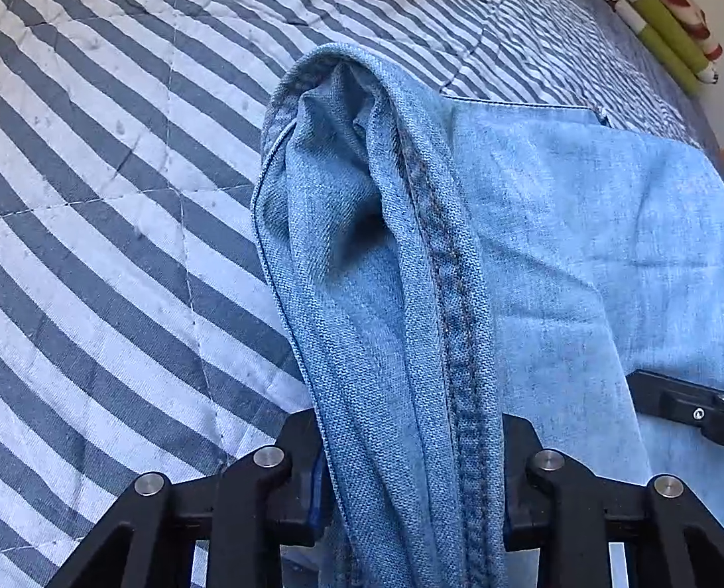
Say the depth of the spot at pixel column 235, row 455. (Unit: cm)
Approx. 11.0 centimetres

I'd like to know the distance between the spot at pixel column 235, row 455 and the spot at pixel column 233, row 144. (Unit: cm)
Approx. 10.8 centimetres

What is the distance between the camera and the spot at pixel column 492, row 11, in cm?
Approx. 30.6 centimetres

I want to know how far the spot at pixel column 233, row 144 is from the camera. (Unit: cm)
Approx. 14.3 centimetres

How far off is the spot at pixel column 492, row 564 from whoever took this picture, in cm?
Approx. 6.8 centimetres

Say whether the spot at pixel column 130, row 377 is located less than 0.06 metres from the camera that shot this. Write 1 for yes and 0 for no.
0

